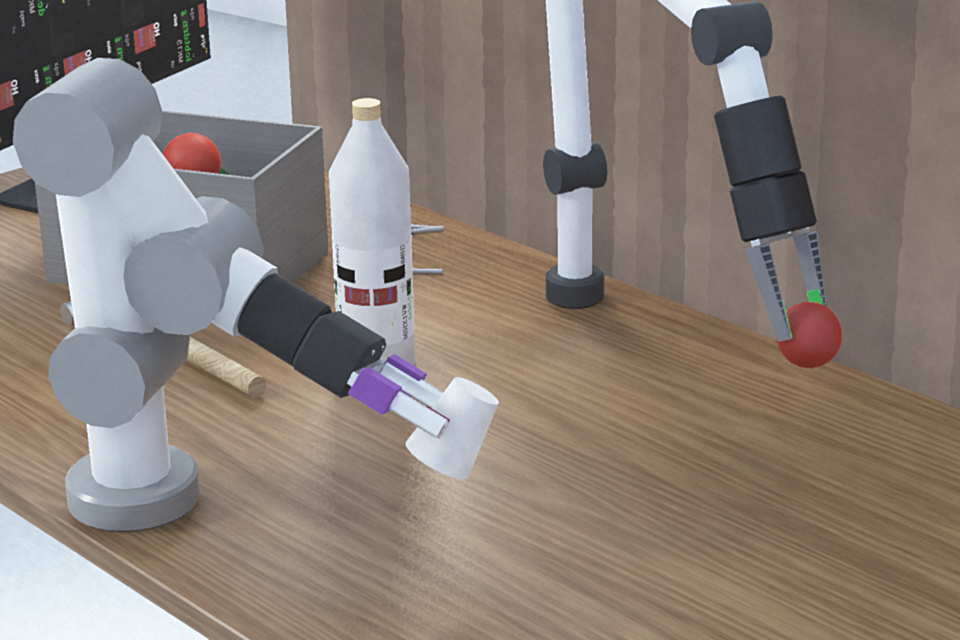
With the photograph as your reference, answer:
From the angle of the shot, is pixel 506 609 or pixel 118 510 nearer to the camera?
pixel 506 609

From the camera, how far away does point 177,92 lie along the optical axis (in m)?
6.046

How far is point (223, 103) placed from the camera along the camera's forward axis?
5.944 metres

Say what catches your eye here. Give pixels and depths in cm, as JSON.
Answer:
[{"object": "bottle", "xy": [373, 232], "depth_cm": 224.1}]

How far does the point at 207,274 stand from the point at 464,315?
2.004ft

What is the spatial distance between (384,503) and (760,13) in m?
0.606

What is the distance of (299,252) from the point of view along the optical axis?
2.574m

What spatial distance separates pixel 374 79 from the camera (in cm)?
313.2

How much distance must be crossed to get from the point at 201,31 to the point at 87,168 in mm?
1214

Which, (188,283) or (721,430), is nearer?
(188,283)

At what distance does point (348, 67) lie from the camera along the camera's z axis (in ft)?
10.402

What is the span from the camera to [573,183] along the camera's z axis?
2417mm

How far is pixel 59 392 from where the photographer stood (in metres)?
1.970

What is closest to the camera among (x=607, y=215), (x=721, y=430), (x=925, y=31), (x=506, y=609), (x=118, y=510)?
(x=506, y=609)

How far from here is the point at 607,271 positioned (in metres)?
2.876

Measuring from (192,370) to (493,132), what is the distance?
78.7 cm

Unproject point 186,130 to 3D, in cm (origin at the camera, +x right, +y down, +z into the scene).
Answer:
(-38.0, -24.5, 265.7)

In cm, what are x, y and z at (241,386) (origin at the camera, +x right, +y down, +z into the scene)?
(-26.4, 7.4, 227.0)
